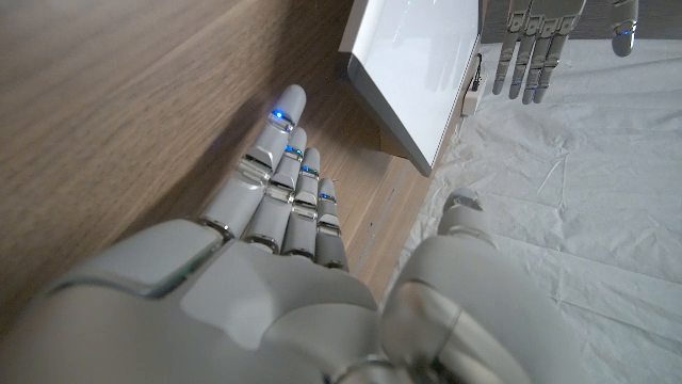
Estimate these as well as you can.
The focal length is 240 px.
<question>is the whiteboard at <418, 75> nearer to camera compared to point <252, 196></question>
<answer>no</answer>
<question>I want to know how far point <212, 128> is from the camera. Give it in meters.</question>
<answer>That's 0.143 m.</answer>
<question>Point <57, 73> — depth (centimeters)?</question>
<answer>Approximately 8.9 cm.</answer>
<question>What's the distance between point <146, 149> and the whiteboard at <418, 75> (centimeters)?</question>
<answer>21.3 cm or so.</answer>
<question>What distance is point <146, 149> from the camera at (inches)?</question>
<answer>I'd say 4.7 in.</answer>
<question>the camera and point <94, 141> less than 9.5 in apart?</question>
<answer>yes</answer>
